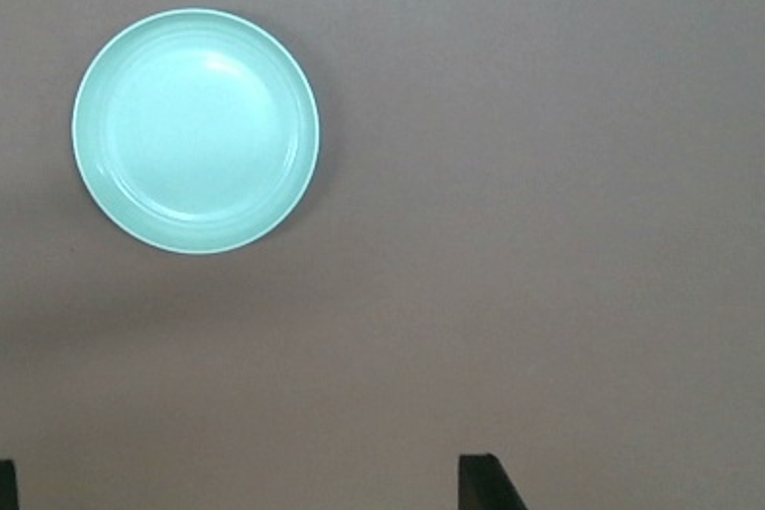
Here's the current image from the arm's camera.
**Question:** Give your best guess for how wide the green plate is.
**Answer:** 19.6 centimeters

